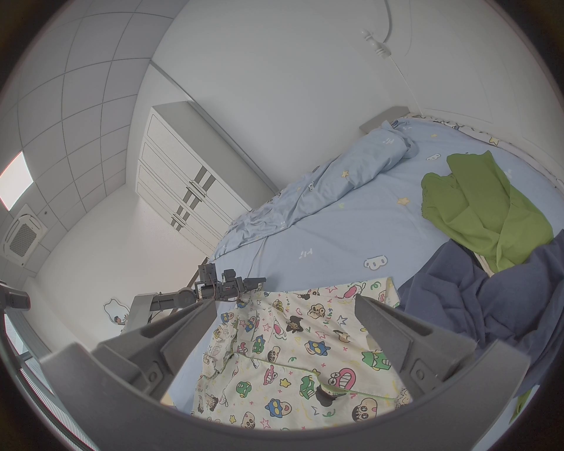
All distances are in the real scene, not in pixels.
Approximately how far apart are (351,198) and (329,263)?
0.273m

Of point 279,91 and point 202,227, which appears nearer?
point 279,91

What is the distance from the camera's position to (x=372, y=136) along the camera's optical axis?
57.7cm

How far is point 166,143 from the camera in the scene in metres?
1.180

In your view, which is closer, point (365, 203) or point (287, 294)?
point (287, 294)

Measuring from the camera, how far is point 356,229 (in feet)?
1.336

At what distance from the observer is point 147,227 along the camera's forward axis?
7.083 feet

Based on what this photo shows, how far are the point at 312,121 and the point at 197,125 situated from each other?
118.8 cm

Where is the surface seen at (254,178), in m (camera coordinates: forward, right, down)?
(1.711, -0.313, -0.542)

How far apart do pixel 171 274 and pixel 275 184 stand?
2456 millimetres

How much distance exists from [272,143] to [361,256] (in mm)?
1526

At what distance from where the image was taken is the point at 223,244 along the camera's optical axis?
1.179 meters

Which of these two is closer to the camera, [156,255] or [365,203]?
[365,203]

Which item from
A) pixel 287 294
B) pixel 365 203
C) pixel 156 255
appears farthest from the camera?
pixel 156 255

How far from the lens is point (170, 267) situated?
2.329 metres

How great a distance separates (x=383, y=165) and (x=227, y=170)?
1.370 m

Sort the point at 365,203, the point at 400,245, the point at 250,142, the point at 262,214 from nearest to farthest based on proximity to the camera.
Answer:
the point at 400,245 → the point at 365,203 → the point at 262,214 → the point at 250,142

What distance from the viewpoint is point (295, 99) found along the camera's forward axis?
45.31 inches

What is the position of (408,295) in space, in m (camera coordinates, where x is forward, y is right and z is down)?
(0.180, 0.196, 0.108)

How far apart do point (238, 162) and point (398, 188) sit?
1600 mm

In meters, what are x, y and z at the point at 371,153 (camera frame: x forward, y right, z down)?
(0.509, 0.350, -0.282)

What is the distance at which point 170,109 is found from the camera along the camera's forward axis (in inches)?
42.51

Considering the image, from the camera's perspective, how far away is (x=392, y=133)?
1.560ft
